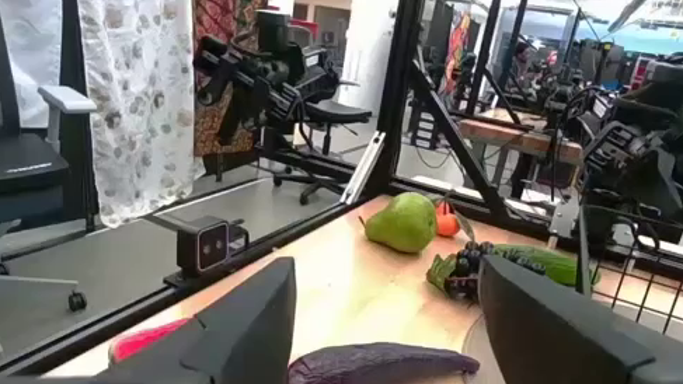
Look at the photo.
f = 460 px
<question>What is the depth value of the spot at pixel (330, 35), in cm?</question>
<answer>Roughly 433.6 cm.</answer>
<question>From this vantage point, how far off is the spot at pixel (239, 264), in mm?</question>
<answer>Roughly 509 mm.</answer>
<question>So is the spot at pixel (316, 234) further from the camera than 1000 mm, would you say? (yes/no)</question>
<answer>No.</answer>
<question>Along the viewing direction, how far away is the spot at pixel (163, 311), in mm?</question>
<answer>Roughly 410 mm.</answer>
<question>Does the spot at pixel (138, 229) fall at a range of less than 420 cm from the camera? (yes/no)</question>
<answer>Yes.</answer>
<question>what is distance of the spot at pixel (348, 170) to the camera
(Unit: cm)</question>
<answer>Roughly 88.3 cm.</answer>
